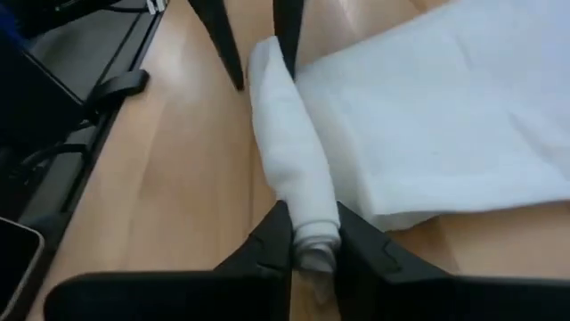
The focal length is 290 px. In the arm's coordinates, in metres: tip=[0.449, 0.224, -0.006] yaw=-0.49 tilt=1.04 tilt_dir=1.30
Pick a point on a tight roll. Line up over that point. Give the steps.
Tight roll: at (289, 169)
Going straight down, the gripper lands at: (313, 210)
Gap right in the image: about -0.003 m
Gap up in the image: about 0.008 m
Image right, in the arm's axes = (cos(yaw), sin(yaw)) = (cos(-0.49), sin(-0.49)) = (0.882, -0.471)
Image up, in the arm's axes = (-sin(yaw), cos(yaw)) = (0.471, 0.882)
Move = gap right * image right + gap up * image up = -0.003 * (0.882, -0.471) + 0.008 * (0.471, 0.882) = (0.001, 0.008) m
Target = tip + move = (0.449, 0.224) + (0.001, 0.008) = (0.450, 0.232) m
Distance to move = sqrt(0.001^2 + 0.008^2) = 0.008 m
Lined up to begin with (within 0.02 m)? 0.008 < 0.02, so yes
